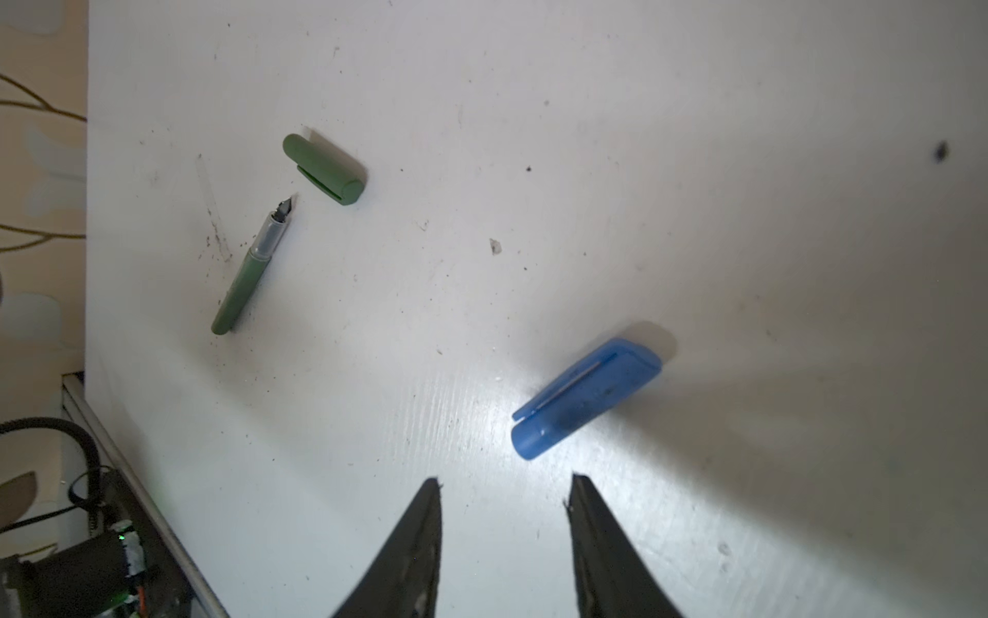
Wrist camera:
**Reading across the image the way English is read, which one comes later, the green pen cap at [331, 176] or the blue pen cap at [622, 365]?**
the blue pen cap

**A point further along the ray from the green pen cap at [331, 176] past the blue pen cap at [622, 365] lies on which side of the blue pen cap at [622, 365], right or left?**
right

